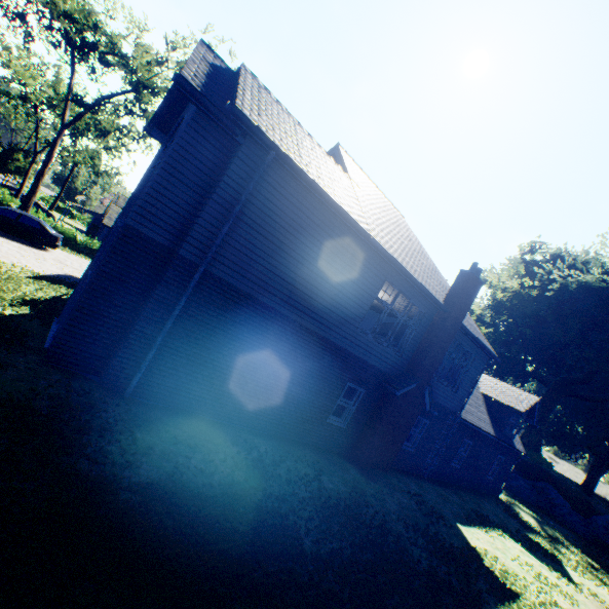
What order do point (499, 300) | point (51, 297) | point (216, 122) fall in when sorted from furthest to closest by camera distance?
point (499, 300), point (51, 297), point (216, 122)

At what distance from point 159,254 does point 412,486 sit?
42.4 ft

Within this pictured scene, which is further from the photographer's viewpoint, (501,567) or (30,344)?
(501,567)

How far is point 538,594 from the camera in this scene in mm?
10027

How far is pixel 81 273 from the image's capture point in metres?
18.2

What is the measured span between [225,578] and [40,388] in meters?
4.65

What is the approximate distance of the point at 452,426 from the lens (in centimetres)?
1607

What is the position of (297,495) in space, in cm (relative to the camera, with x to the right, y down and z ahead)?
(-16, 455, 773)

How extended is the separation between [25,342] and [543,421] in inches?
2189

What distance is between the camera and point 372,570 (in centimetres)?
659

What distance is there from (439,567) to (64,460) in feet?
29.4

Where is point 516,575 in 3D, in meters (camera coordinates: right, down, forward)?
(6.86, 8.78, 10.43)

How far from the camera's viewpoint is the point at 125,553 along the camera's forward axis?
13.9ft

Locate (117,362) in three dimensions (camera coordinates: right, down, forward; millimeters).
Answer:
(-4285, 1322, 7546)

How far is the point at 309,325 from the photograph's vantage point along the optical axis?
10.1 meters

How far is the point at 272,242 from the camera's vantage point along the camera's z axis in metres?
8.82

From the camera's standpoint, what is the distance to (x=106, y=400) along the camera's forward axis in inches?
265

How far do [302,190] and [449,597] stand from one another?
33.9ft

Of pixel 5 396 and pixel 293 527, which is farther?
pixel 293 527

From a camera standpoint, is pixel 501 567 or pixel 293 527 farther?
pixel 501 567

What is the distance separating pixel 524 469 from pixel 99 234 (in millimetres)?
54184

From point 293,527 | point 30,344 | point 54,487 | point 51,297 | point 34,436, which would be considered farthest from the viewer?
point 51,297

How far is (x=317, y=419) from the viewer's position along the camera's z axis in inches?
445
